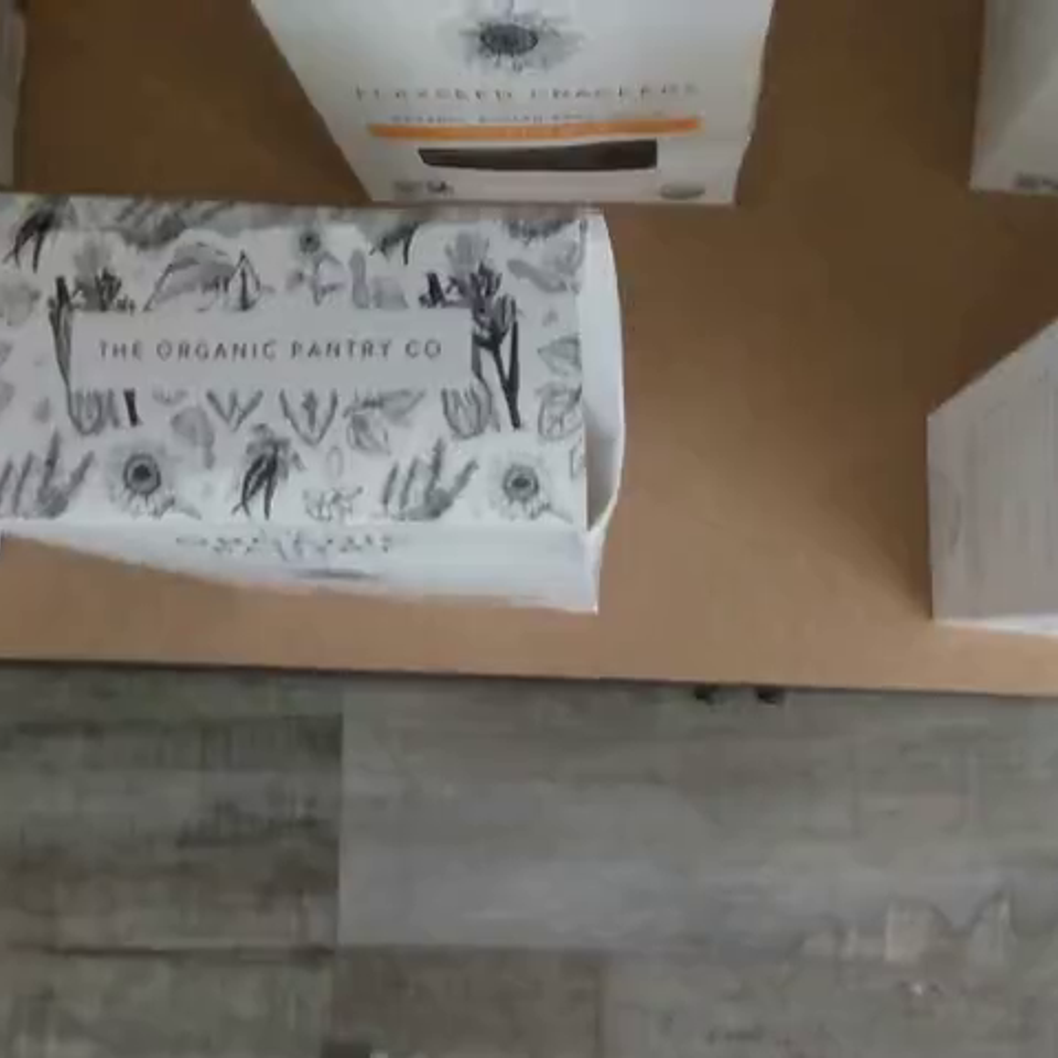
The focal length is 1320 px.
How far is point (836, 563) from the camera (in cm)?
41.4
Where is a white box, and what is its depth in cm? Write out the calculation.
Position in the image: (494, 100)
Opposite edges: (314, 101), (757, 101)
Size in pixels = 757 − 314 = 443 px
Physical size ≈ 11.8 cm
Depth = focal length × physical size / size in pixels = 1320 × 11.8 / 443 = 35.2 cm
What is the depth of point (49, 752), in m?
0.509
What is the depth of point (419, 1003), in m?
0.482
